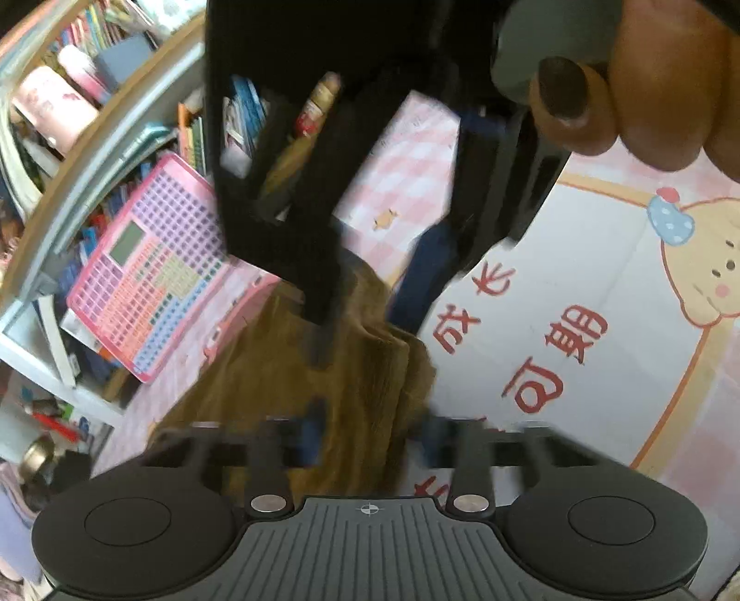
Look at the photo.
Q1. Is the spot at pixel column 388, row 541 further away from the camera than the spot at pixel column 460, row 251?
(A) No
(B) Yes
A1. (A)

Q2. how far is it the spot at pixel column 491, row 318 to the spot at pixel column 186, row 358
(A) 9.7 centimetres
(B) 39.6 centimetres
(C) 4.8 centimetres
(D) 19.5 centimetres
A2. (B)

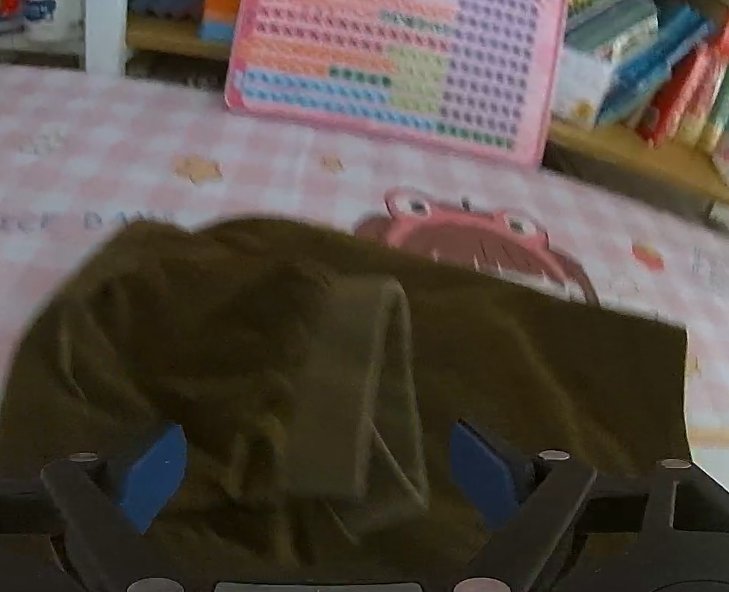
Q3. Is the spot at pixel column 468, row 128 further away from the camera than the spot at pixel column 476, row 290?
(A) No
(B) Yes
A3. (B)

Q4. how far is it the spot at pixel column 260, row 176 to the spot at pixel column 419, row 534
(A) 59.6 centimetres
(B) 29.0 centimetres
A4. (B)

